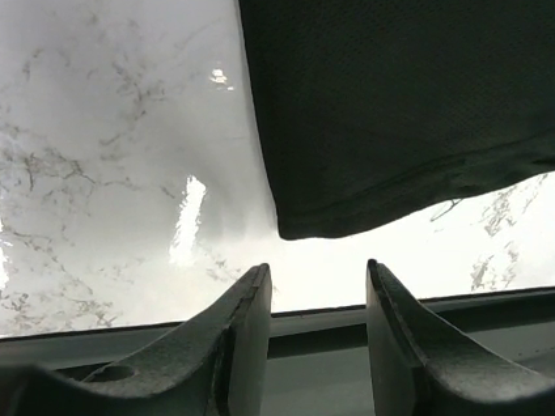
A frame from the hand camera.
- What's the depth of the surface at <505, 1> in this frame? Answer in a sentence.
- It's roughly 11.8 cm from the lens.
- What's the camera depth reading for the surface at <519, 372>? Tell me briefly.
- 7.2 cm from the camera.
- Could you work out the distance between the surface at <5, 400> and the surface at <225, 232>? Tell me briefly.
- Somewhere around 12.3 cm.
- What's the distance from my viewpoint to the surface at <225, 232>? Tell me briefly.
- Roughly 15.7 cm from the viewpoint.
